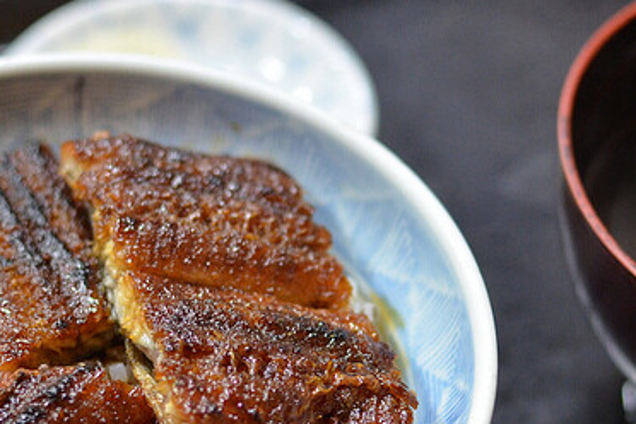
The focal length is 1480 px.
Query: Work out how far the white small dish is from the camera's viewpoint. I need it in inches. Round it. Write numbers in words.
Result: sixteen inches
